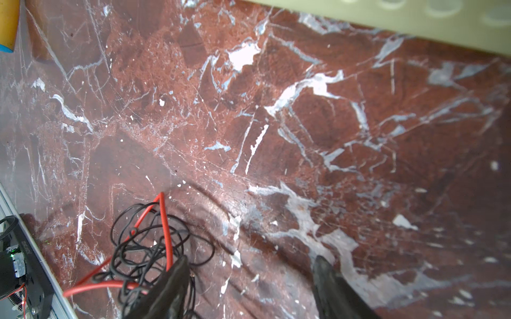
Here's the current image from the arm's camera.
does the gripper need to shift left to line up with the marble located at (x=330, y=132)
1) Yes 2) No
2) No
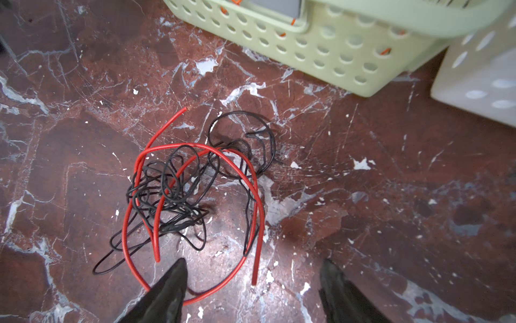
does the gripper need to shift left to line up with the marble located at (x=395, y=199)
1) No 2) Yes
1) No
